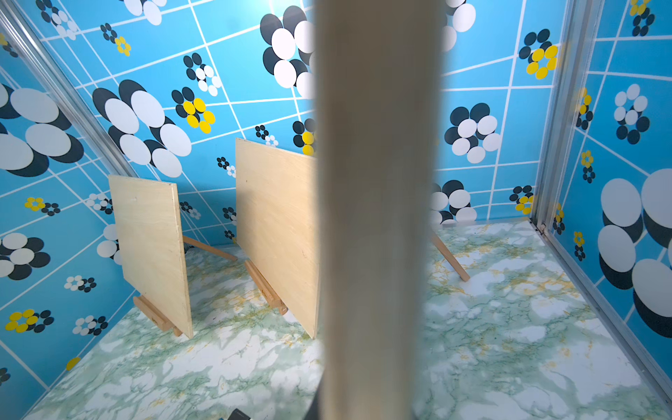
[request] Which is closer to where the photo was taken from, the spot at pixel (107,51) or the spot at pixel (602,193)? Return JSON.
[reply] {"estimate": "spot at pixel (602,193)"}
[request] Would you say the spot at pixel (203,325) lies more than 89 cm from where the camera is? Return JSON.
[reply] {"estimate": false}
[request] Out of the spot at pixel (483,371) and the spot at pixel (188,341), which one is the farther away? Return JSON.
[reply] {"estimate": "spot at pixel (188,341)"}
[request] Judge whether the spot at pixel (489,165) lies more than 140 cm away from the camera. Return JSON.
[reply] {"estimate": false}
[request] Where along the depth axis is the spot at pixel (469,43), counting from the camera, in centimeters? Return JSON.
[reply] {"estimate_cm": 47.1}
